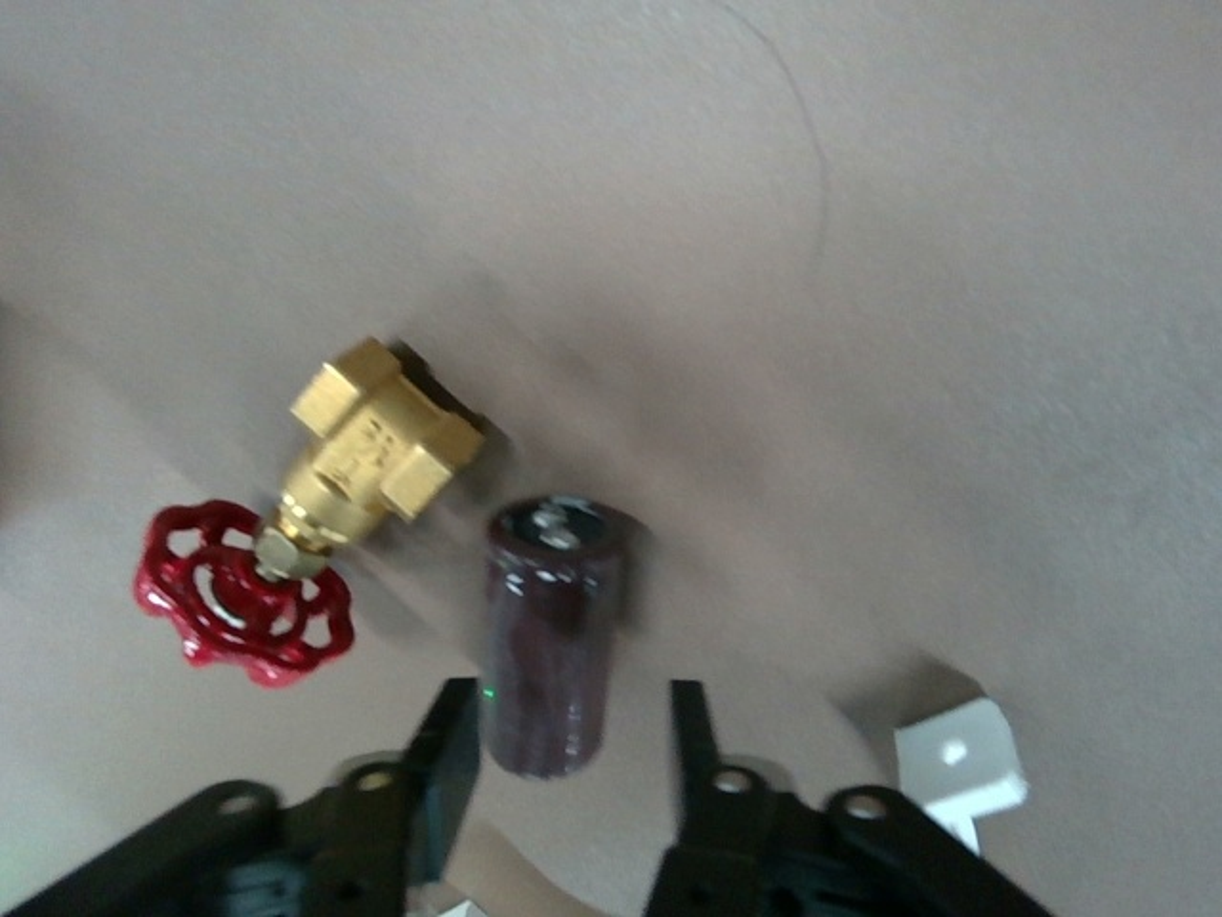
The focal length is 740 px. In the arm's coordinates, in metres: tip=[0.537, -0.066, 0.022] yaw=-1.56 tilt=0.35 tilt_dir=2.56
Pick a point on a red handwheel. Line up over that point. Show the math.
Red handwheel: pixel (270, 616)
Going straight down, the gripper lands at: (573, 737)
Offset right in the picture: about -0.070 m
Offset up in the picture: about 0.026 m
Picture right, in the arm's axes = (cos(yaw), sin(yaw)) = (cos(-1.56), sin(-1.56)) = (0.011, -1.000)
Picture up, in the arm's axes = (-sin(yaw), cos(yaw)) = (1.000, 0.011)
Move = offset right * picture right + offset up * picture up = -0.070 * (0.011, -1.000) + 0.026 * (1.000, 0.011) = (0.025, 0.070) m
Target = tip + move = (0.537, -0.066) + (0.025, 0.070) = (0.562, 0.004) m
Distance to move = sqrt(0.025^2 + 0.070^2) = 0.074 m
Lined up before moving (within 0.02 m)? 0.074 >= 0.02, so no
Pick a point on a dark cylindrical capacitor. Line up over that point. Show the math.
Dark cylindrical capacitor: pixel (556, 633)
Going straight down, the gripper lands at: (573, 737)
Offset right in the picture: about -0.003 m
Offset up in the picture: about 0.028 m
Picture right, in the arm's axes = (cos(yaw), sin(yaw)) = (cos(-1.56), sin(-1.56)) = (0.011, -1.000)
Picture up, in the arm's axes = (-sin(yaw), cos(yaw)) = (1.000, 0.011)
Move = offset right * picture right + offset up * picture up = -0.003 * (0.011, -1.000) + 0.028 * (1.000, 0.011) = (0.028, 0.003) m
Target = tip + move = (0.537, -0.066) + (0.028, 0.003) = (0.565, -0.063) m
Distance to move = sqrt(0.028^2 + 0.003^2) = 0.028 m
Lined up before moving (within 0.02 m)? 0.028 >= 0.02, so no
